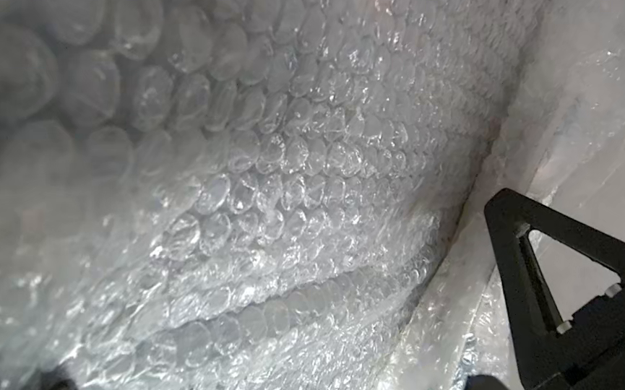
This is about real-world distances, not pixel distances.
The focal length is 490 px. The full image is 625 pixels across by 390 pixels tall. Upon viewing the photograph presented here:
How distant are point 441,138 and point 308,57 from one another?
0.335ft

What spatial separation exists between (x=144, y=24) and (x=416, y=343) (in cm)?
21.5

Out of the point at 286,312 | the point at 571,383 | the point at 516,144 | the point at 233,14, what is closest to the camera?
the point at 233,14

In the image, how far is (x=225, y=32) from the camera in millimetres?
84

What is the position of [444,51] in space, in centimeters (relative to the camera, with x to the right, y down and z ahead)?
(4.4, -4.6, 16.3)

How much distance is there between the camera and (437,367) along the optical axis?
0.241m

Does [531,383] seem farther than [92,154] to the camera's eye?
Yes

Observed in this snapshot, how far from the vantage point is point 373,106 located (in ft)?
0.455

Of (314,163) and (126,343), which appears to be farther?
(314,163)

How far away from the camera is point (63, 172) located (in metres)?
0.070

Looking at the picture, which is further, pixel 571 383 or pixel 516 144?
pixel 516 144

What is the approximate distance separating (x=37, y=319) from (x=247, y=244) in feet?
0.161

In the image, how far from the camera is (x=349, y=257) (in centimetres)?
16.7

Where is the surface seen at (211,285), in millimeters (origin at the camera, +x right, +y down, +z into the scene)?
(-24, 19, 112)

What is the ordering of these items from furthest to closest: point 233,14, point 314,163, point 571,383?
point 571,383, point 314,163, point 233,14

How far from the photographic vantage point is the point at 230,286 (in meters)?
0.118

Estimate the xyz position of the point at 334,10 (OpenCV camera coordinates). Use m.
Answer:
(0.005, -0.039, 0.106)

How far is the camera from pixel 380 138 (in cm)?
15.0

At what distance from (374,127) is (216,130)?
6.5cm

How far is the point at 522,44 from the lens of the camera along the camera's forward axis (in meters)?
0.230

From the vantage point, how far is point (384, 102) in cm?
14.4

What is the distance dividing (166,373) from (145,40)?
2.82 inches
